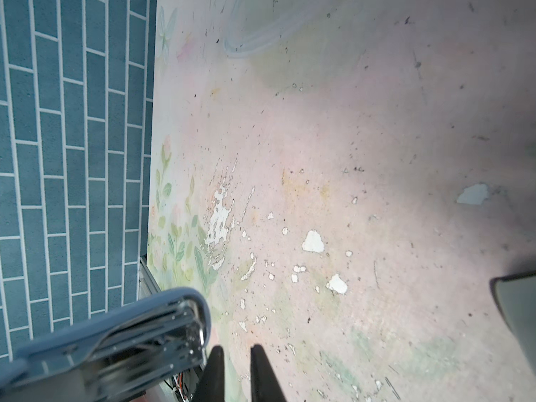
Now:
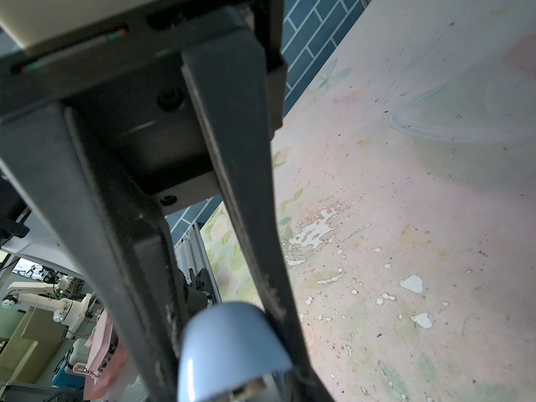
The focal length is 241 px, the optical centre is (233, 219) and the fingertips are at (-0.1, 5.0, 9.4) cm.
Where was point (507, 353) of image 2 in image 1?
[428, 291]
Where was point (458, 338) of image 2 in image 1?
[376, 293]
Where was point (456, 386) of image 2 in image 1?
[396, 356]
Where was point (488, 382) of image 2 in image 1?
[424, 338]
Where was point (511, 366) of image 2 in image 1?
[438, 308]
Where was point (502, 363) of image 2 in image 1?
[428, 308]
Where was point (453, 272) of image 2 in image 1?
[341, 209]
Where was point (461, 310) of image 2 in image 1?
[366, 255]
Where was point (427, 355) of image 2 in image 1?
[356, 327]
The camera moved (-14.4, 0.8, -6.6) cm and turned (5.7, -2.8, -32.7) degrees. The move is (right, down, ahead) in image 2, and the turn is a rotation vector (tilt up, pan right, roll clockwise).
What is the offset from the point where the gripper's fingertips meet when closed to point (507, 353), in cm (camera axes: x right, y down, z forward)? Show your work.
Match in image 1: (428, 291)
Lens distortion: small
With the camera's turn undone = (428, 291) rotated by (-5.7, 2.8, 32.7) degrees = (375, 429)
Parallax in x = 375 − 507 = -132 px
Pixels from centre = 375 − 233 = 142 px
Depth = (focal length × move right − pixels from centre × move ahead) ÷ parallax = (241 × (-14.4) − 142 × (-6.6)) ÷ (-132) = (-3470.4 − (-937.2)) ÷ (-132) = -2533.2 ÷ (-132) = 19.2 cm
Right of the camera ≈ 22.0 cm
Down from the camera ≈ 9.9 cm
From the fingertips = (right, down, depth) − fingertips = (22.0, 9.9, 19.2) − (-0.1, 5.0, 9.4) = (22.1, 4.9, 9.8) cm
Would the fingertips close on that exact spot? no
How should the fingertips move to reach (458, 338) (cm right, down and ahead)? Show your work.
Match in image 1: (376, 293)
Lens distortion: small
With the camera's turn undone = (376, 293) rotated by (-5.7, 2.8, 32.7) degrees = (324, 397)
Parallax in x = 324 − 458 = -134 px
Pixels from centre = 324 − 233 = 91 px
Depth = (focal length × move right − pixels from centre × move ahead) ÷ parallax = (241 × (-14.4) − 91 × (-6.6)) ÷ (-134) = (-3470.4 − (-600.6)) ÷ (-134) = -2869.8 ÷ (-134) = 21.4 cm
Right of the camera ≈ 20.0 cm
Down from the camera ≈ 9.9 cm
From the fingertips = (right, down, depth) − fingertips = (20.0, 9.9, 21.4) − (-0.1, 5.0, 9.4) = (20.1, 4.9, 12.0) cm
Would the fingertips close on that exact spot? no
